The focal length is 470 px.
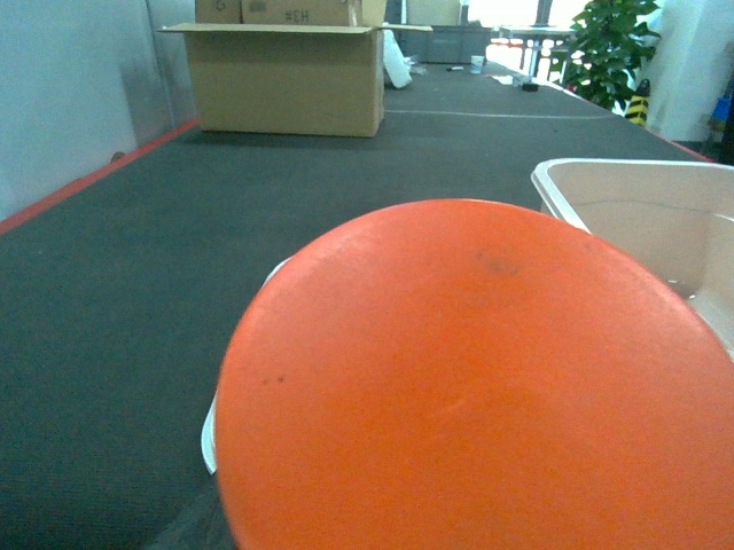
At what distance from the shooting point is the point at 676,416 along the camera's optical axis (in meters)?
0.06

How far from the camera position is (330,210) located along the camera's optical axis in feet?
2.51

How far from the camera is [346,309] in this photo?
0.248 feet

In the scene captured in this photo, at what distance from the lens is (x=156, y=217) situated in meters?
0.73

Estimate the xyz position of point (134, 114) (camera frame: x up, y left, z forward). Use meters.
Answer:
(0.398, 0.552, 1.072)

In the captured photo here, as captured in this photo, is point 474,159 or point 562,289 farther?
point 474,159

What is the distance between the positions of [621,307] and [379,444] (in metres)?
0.04

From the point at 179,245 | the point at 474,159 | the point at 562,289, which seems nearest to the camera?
the point at 562,289

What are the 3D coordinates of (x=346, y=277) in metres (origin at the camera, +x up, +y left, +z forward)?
(0.001, 0.005, 0.080)

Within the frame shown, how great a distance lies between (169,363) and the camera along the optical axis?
1.420ft

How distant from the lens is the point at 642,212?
1.618 ft

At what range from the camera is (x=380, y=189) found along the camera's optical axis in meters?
0.85

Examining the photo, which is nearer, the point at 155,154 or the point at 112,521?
the point at 112,521

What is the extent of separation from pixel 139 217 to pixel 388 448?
0.77m

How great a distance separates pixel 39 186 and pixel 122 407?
23.60 inches

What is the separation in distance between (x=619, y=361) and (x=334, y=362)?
0.04 metres

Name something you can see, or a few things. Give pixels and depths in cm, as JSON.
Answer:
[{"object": "orange disc", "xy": [482, 390], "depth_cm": 6.6}]

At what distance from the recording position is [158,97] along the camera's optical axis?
1182 mm
